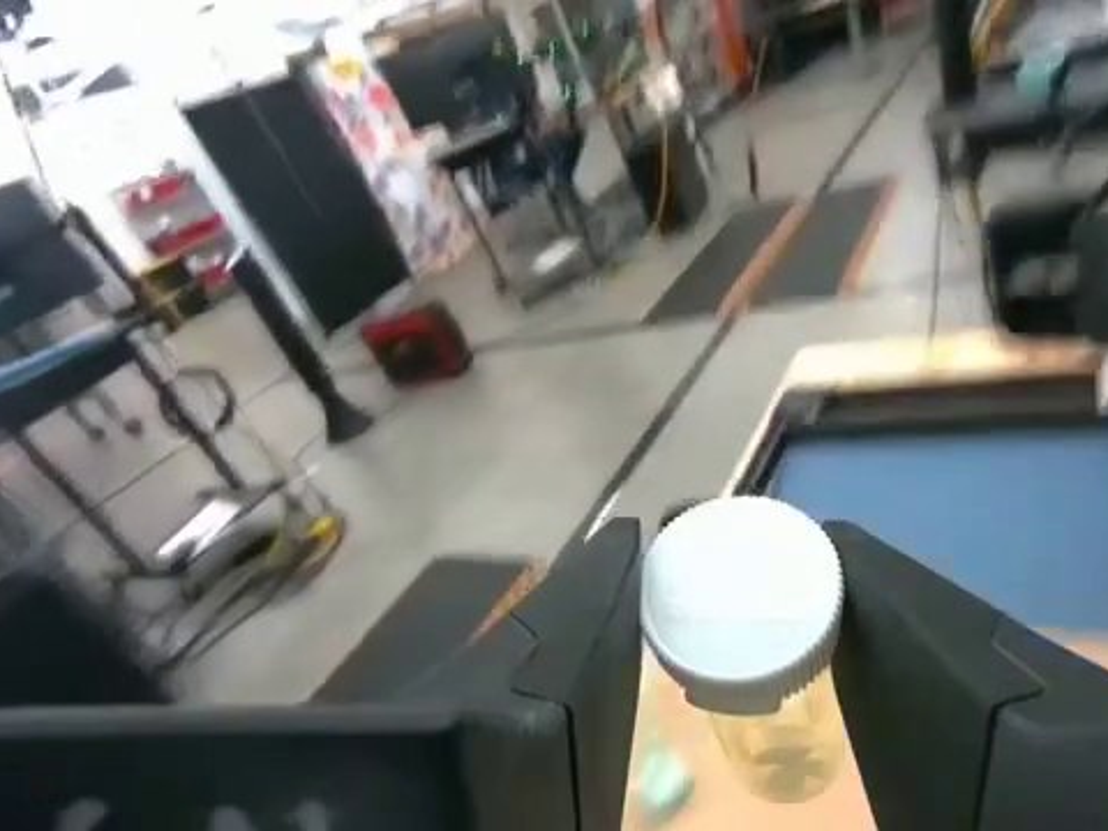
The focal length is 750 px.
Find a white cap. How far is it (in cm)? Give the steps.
Pixel: (742, 569)
Edge pixels: (743, 497), (743, 714)
Span in the image = 714 - 497 = 217 px
Actual span ≈ 2.6 cm
Distance = focal length * actual span / span in the image = 750 * 2.6 / 217 = 9.0 cm
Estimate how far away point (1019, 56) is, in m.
0.97
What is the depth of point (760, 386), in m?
2.56
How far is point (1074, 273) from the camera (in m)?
0.28
